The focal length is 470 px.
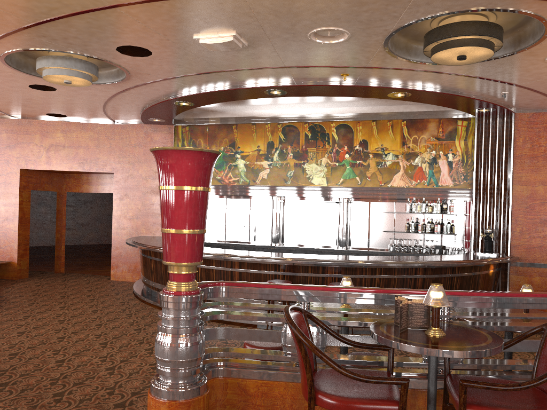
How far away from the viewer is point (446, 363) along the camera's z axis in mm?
2611

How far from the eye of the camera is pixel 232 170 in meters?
10.3

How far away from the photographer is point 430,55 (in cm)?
535

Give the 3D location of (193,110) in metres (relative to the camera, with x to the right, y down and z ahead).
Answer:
(-1.74, -2.18, 10.25)

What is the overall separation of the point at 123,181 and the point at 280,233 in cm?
381

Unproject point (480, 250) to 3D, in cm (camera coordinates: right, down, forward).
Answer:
(377, 71, 863)

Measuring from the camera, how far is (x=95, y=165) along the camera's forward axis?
35.2 ft

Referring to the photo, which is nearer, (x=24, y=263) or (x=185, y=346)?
(x=185, y=346)

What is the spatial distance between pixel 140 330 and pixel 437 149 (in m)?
6.23

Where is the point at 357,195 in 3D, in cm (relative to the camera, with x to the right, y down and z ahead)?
(168, -33, 943)

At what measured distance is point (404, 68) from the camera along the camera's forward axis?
6134 millimetres

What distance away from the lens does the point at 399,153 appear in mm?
9213

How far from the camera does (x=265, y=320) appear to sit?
2.81 meters

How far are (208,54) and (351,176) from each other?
14.9 feet

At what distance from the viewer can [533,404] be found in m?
2.21

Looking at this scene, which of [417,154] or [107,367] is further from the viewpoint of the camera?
[417,154]

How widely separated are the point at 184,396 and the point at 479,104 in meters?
7.09

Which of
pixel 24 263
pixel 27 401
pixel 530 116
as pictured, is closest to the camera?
pixel 27 401

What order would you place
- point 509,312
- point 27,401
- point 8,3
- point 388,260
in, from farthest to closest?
point 388,260 > point 8,3 > point 27,401 > point 509,312

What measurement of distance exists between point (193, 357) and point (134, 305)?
6.02 m

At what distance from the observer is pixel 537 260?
27.0 feet

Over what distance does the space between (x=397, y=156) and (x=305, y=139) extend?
6.13 feet

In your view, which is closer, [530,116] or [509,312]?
[509,312]
